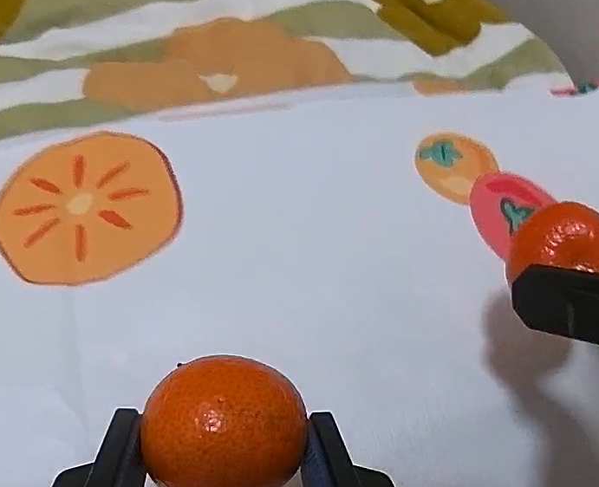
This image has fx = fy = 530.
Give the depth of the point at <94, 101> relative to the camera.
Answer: 50.9 centimetres or so.
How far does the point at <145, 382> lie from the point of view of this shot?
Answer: That's 16.4 centimetres.
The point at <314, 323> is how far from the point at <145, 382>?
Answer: Estimated: 6.2 centimetres.
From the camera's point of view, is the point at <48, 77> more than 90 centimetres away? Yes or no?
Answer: no
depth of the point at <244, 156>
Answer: I'd say 23.5 centimetres.
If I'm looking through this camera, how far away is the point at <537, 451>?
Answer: Somewhere near 16.4 centimetres.
